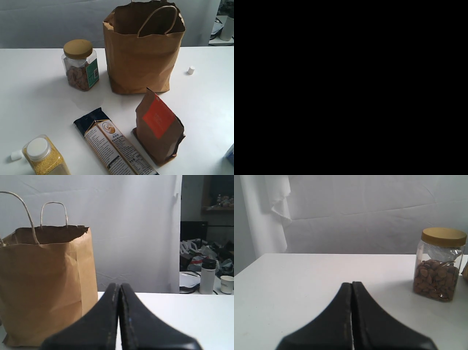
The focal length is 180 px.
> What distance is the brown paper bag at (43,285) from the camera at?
0.352 meters
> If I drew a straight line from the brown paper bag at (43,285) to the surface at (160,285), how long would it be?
0.693 meters
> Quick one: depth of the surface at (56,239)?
0.502 meters
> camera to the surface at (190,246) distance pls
3.616 meters
